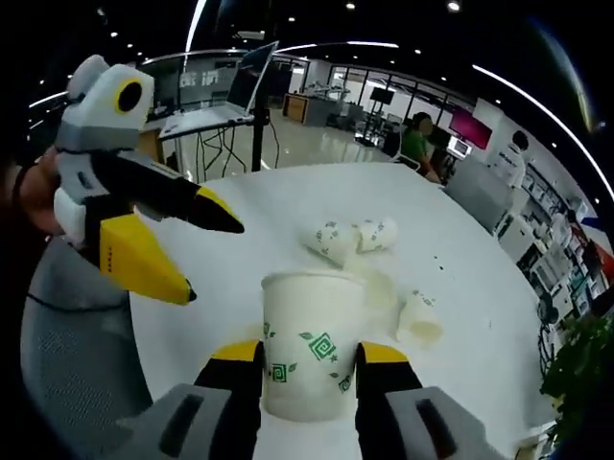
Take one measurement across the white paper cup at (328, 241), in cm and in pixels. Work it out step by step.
True size ≈ 6.4 cm
Opposite edges: (320, 255), (340, 222)
Size in the image = √((340 − 320)² + (255 − 222)²) = 39 px
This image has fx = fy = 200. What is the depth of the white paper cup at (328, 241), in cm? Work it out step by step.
Depth = focal length × true size ÷ size in the image = 200 × 6.4 ÷ 39 = 32.8 cm
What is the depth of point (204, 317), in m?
0.238
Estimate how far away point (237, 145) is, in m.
2.588
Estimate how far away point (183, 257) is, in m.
0.297
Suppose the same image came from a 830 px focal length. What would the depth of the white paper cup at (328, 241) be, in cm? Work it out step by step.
Depth = focal length × true size ÷ size in the image = 830 × 6.4 ÷ 39 = 136.2 cm
